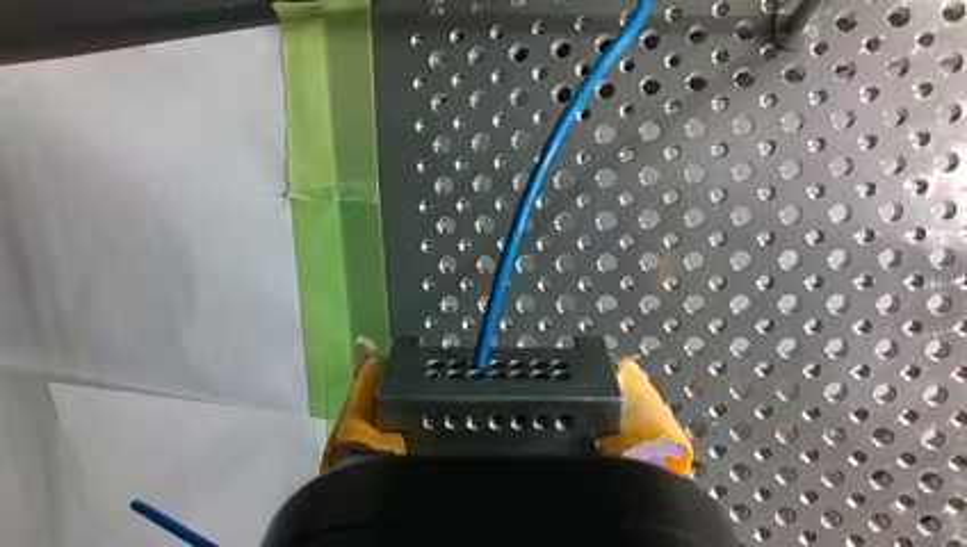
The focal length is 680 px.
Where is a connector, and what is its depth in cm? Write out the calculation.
Pixel: (498, 395)
Edge pixels: (377, 394), (619, 397)
Apparent size = √((619 − 377)² + (397 − 394)²) = 242 px
True size ≈ 4.3 cm
Depth = focal length × true size ÷ apparent size = 680 × 4.3 ÷ 242 = 12.1 cm
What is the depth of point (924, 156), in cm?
28.8
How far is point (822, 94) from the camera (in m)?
0.30
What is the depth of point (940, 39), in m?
0.28
